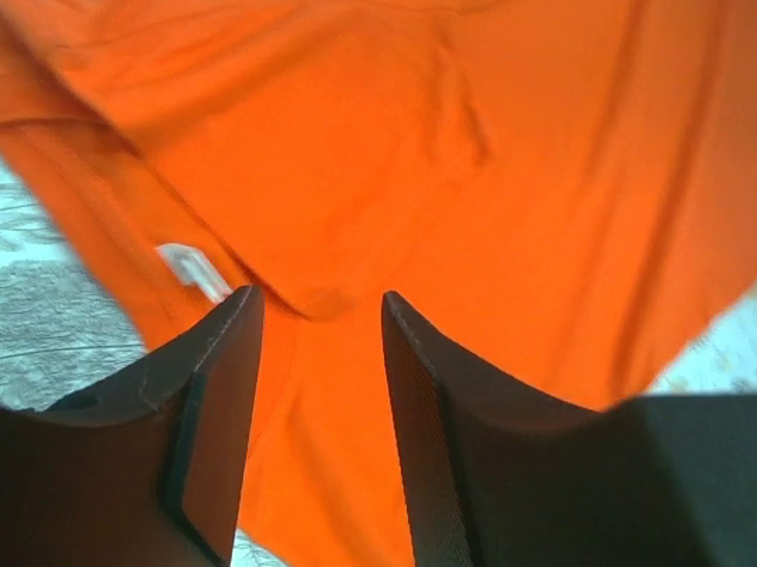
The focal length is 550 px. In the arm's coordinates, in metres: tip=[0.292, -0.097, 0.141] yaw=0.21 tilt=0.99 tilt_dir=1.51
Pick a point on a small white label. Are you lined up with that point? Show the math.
Small white label: at (187, 260)
Going straight down, the gripper lands at: (227, 285)
Offset right in the image ≈ -0.018 m
Offset up in the image ≈ 0.011 m
Image right, in the arm's axes = (cos(yaw), sin(yaw)) = (cos(0.21), sin(0.21)) = (0.978, 0.208)
Image up, in the arm's axes = (-sin(yaw), cos(yaw)) = (-0.208, 0.978)
Move = offset right × image right + offset up × image up = -0.018 × (0.978, 0.208) + 0.011 × (-0.208, 0.978) = (-0.020, 0.007) m
Target = tip + move = (0.292, -0.097) + (-0.020, 0.007) = (0.272, -0.090) m
Distance to move = √((-0.020)² + 0.007²) = 0.021 m
Lined up (within 0.02 m)? 0.021 ≥ 0.02, so no
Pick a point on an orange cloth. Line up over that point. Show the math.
Orange cloth: at (497, 106)
Going straight down, the gripper lands at: (227, 285)
Offset right in the image ≈ 0.152 m
Offset up in the image ≈ 0.101 m
Image right, in the arm's axes = (cos(yaw), sin(yaw)) = (cos(0.21), sin(0.21)) = (0.978, 0.208)
Image up, in the arm's axes = (-sin(yaw), cos(yaw)) = (-0.208, 0.978)
Move = offset right × image right + offset up × image up = 0.152 × (0.978, 0.208) + 0.101 × (-0.208, 0.978) = (0.128, 0.130) m
Target = tip + move = (0.292, -0.097) + (0.128, 0.130) = (0.420, 0.033) m
Distance to move = √(0.128² + 0.130²) = 0.182 m
Lined up to begin with (within 0.02 m)? 0.182 ≥ 0.02, so no
